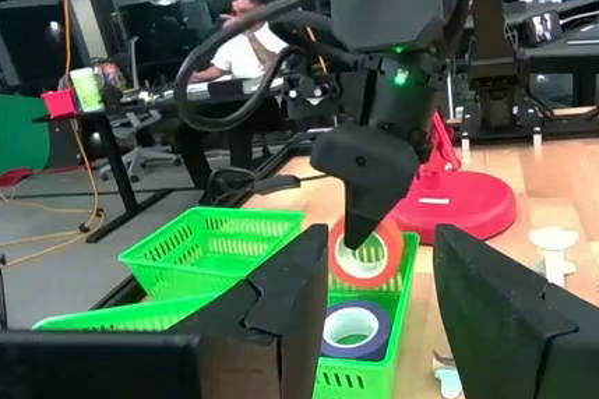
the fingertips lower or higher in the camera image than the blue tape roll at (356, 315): higher
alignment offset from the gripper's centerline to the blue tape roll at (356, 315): 0.2 inches right; 6.8 inches down
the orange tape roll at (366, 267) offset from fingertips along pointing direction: 8.2 inches
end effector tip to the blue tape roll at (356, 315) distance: 10.2 inches
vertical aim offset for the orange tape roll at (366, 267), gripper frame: 5.5 inches down
